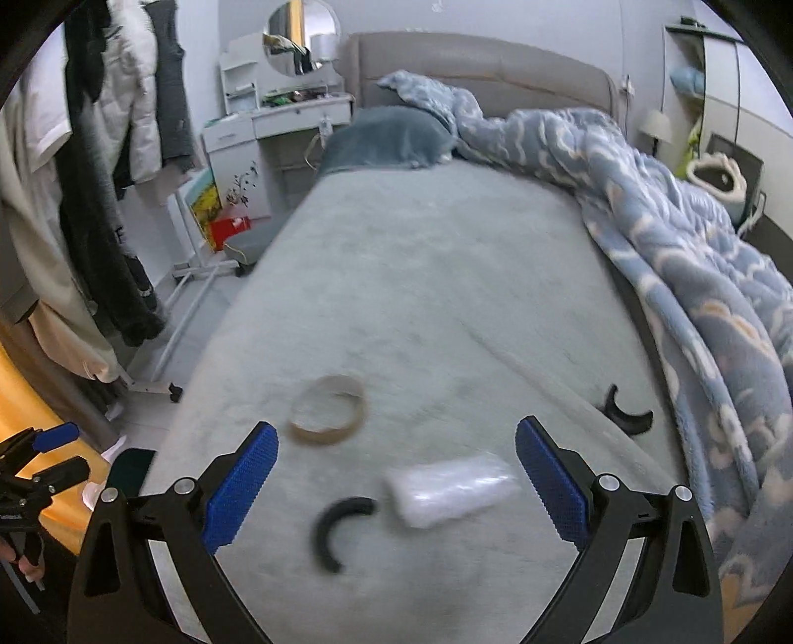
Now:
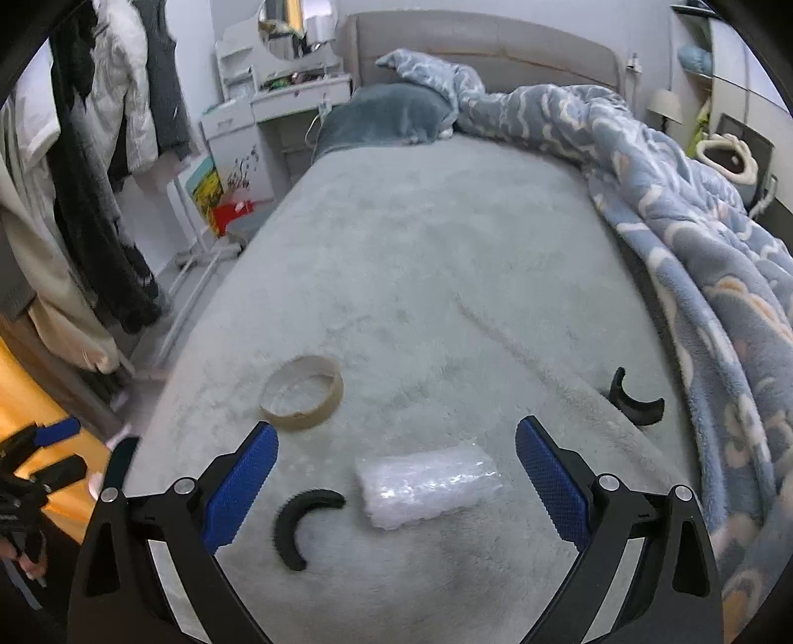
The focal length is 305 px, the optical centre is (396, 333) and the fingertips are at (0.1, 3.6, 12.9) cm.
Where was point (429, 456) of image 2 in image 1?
[451, 464]
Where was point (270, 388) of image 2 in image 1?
[298, 406]
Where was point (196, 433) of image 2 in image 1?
[220, 448]
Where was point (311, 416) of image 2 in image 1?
[339, 432]
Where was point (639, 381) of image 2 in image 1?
[630, 397]
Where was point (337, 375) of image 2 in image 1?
[363, 394]
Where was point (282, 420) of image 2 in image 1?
[312, 435]
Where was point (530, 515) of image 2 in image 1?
[540, 514]
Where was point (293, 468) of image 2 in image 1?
[323, 479]
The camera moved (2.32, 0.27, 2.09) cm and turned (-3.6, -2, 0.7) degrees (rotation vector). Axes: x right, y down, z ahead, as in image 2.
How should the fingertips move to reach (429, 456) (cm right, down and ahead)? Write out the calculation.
Same point in image 1: (451, 464)
Lens distortion: too large to triangulate
Depth by eye: about 14.2 cm
Right of the camera: about 1.7 cm
Down from the camera: about 6.1 cm
From the fingertips = (right, down, depth) - fingertips = (1.7, 6.1, 14.2) - (0.1, 3.6, 12.9) = (1.6, 2.5, 1.3) cm
Between the fingers? no
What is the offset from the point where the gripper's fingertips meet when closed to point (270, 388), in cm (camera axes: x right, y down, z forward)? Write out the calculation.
Same point in image 1: (298, 406)
Lens distortion: too large to triangulate
Depth by eye: about 18.9 cm
Right of the camera: about -8.4 cm
Down from the camera: about 3.6 cm
From the fingertips = (right, down, depth) - fingertips = (-8.4, 3.6, 18.9) - (0.1, 3.6, 12.9) = (-8.5, 0.0, 6.0) cm
Between the fingers? no
